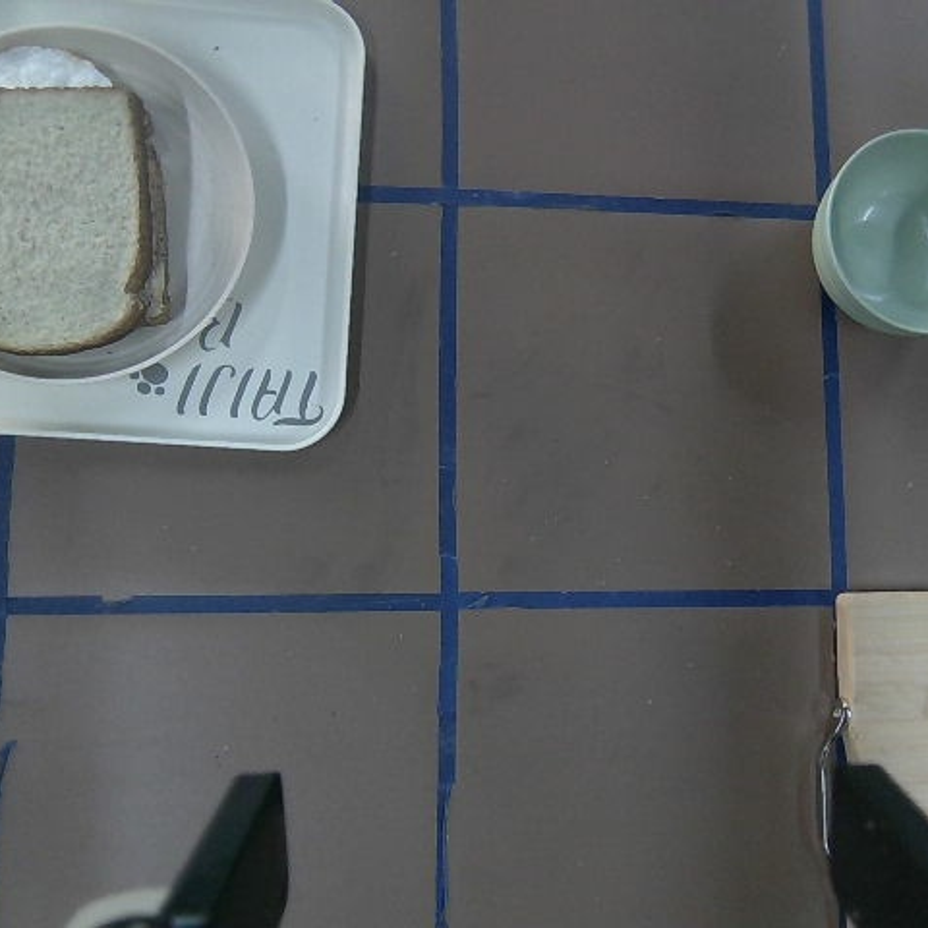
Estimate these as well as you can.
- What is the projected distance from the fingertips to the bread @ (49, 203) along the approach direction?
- 0.322 metres
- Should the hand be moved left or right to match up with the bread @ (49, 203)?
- Left
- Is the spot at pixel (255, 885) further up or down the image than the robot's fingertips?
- Down
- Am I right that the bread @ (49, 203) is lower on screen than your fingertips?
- No
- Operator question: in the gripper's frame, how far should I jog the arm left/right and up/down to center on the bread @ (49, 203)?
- Left: 0.238 metres, then up: 0.158 metres
